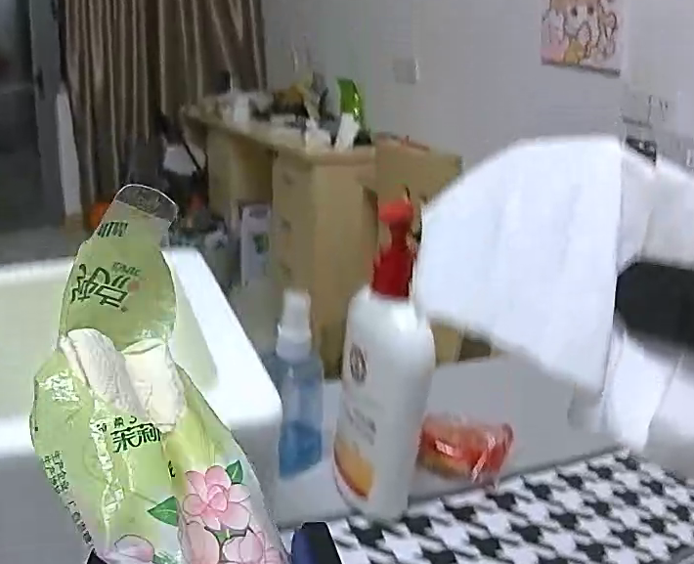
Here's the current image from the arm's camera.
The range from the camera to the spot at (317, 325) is 199.7 centimetres.
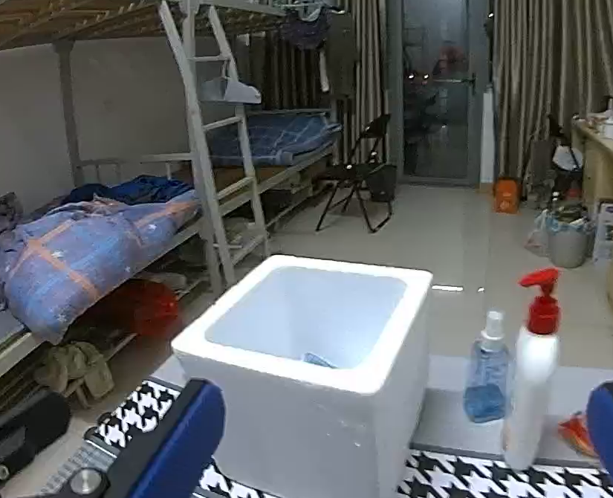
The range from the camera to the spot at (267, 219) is 312.1 centimetres.
